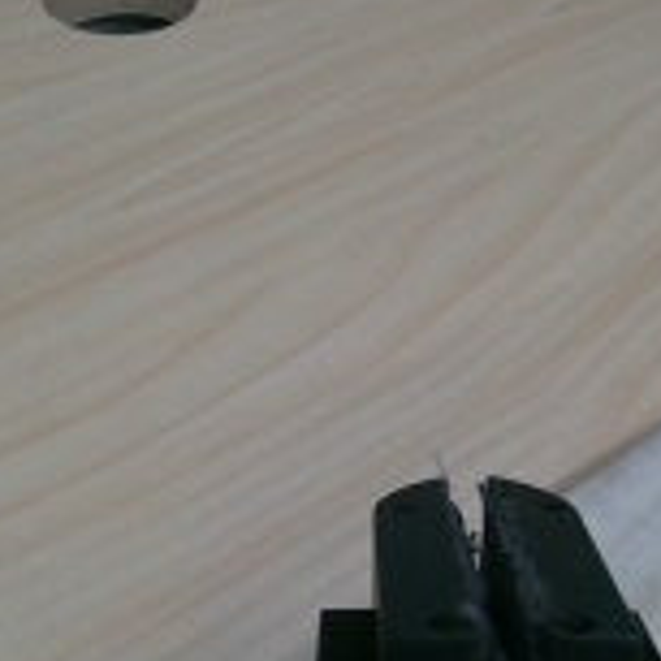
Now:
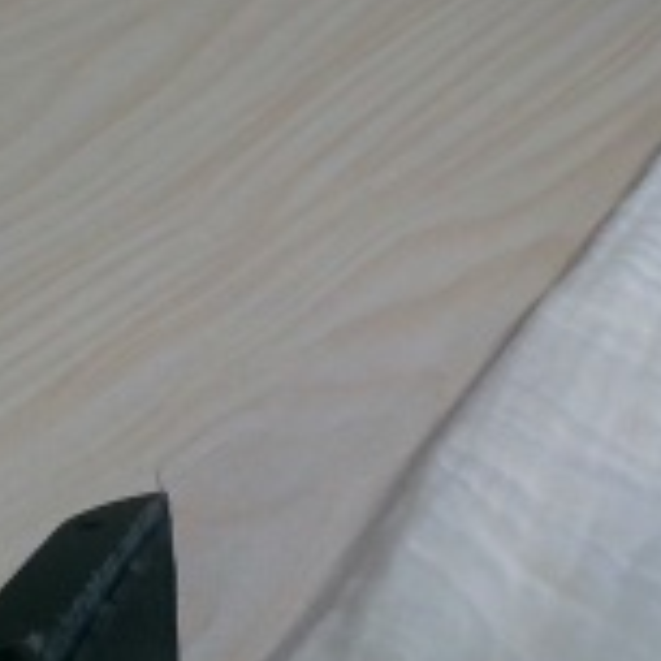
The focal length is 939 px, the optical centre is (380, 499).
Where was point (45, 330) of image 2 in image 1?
hidden
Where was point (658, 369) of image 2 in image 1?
out of view
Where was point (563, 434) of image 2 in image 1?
out of view
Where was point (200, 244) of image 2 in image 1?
[562, 435]
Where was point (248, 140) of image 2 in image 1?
[599, 323]
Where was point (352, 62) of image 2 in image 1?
out of view
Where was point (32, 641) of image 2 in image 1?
on the gripper
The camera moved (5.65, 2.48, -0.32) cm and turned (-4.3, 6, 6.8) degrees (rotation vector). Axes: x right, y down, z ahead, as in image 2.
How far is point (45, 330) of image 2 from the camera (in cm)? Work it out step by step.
Match in image 1: hidden, so can't triangulate
Estimated depth ≈ 19.4 cm
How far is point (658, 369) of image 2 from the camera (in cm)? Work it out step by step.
Match in image 1: out of view, so can't triangulate
Estimated depth ≈ 20.5 cm
